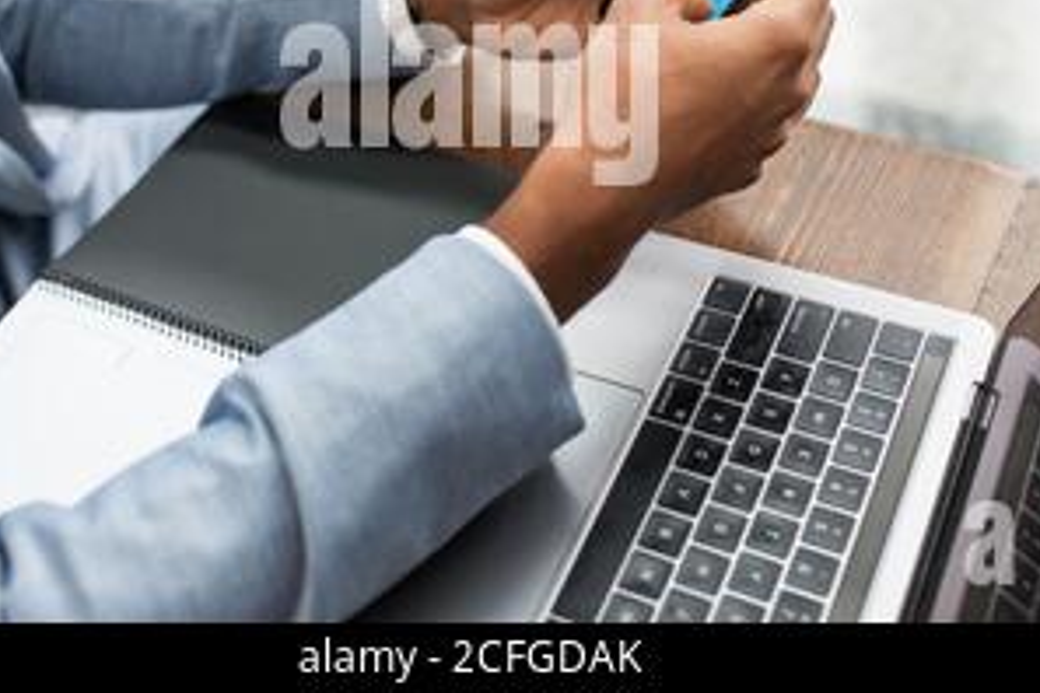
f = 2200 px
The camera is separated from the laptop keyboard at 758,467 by 91cm.
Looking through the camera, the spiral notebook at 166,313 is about 100cm away.
